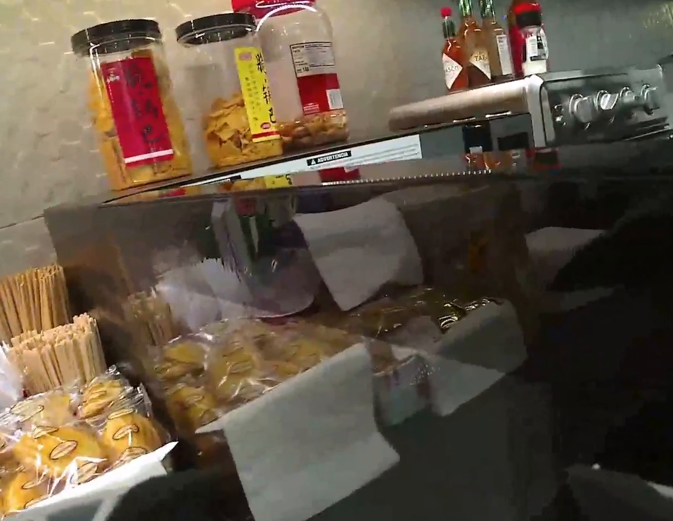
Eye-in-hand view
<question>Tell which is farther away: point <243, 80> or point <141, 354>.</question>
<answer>point <243, 80></answer>
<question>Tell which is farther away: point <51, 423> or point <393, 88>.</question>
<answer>point <393, 88></answer>
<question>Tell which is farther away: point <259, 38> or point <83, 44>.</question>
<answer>point <259, 38></answer>
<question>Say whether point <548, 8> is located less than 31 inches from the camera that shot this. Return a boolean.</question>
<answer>false</answer>
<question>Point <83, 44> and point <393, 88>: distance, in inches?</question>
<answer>23.9 inches</answer>
